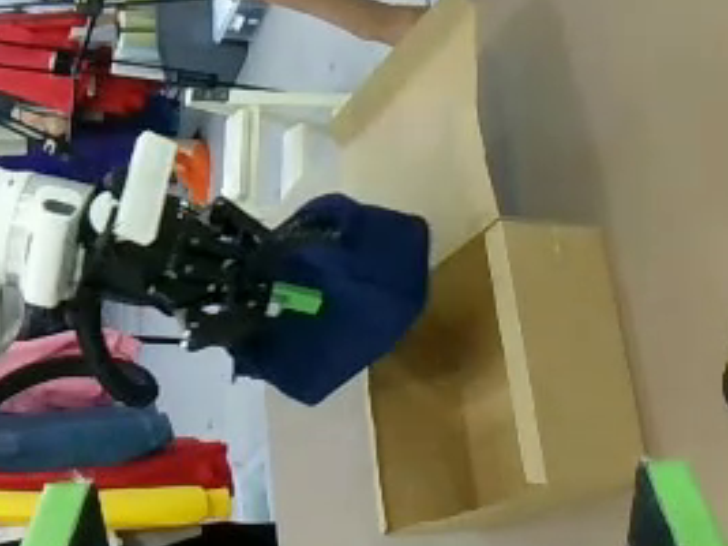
[request] What is the distance between the camera and the surface at (208,378)?
[reply] 4125mm
[request] What depth does the camera see the surface at (235,399) at?
[reply] 3824mm
[request] Which would the camera see as farther away: the surface at (726,36) or the surface at (290,487)?
[reply] the surface at (290,487)
[request] What's the camera depth reading for the surface at (633,238)?
[reply] 656mm
[request] Say the depth of the surface at (549,285).
[reply] 650mm
[request] How far does the camera sit from the surface at (309,263)?
[reply] 702mm
[request] I need the actual distance from the surface at (549,285) to the surface at (309,263), not the on-screen one.
[reply] 171mm
[request] Based on this photo, what's the distance between the surface at (208,378) and the surface at (726,36)?
[reply] 3706mm
